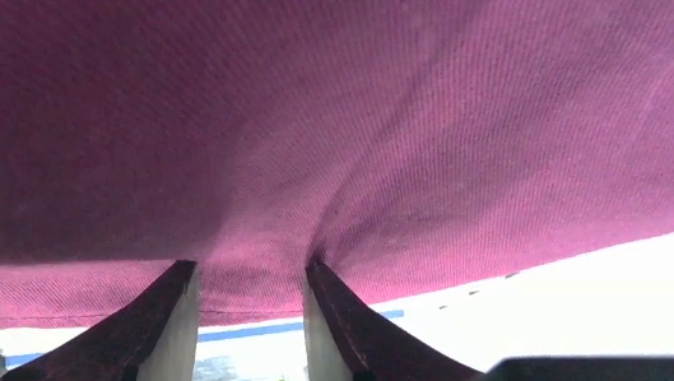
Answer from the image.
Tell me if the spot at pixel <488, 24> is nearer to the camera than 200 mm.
Yes
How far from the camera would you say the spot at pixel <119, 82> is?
76 mm
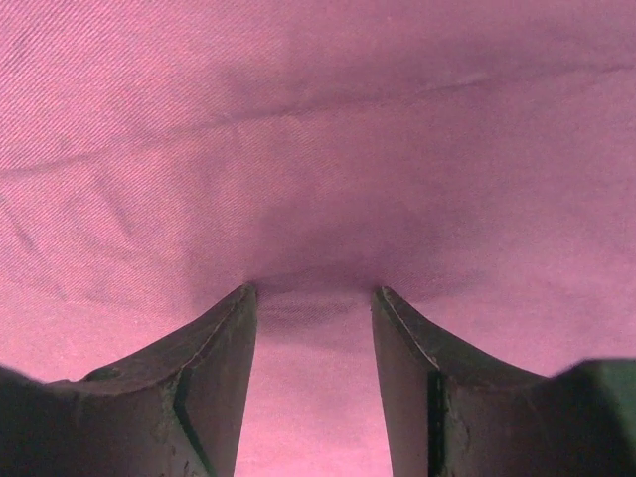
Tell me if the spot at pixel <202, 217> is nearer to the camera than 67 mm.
No
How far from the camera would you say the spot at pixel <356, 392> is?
178 mm
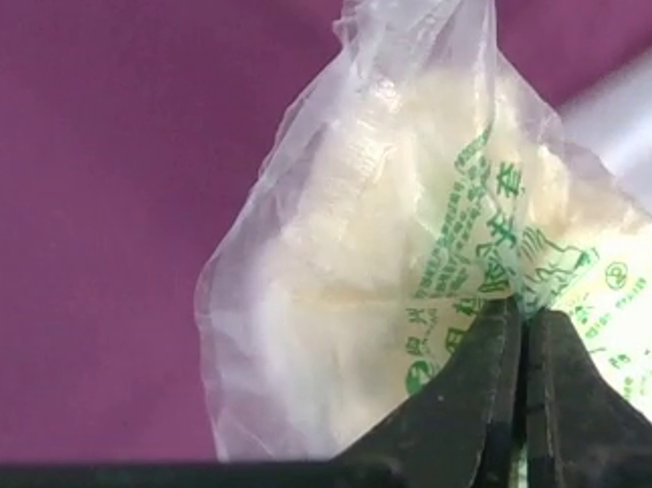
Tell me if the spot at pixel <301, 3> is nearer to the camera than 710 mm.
Yes
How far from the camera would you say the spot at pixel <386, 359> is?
152 mm
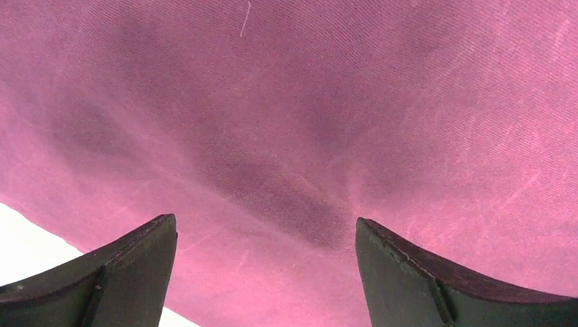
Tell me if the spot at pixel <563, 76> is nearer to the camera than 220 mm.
Yes
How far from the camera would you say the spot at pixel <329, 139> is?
140 mm
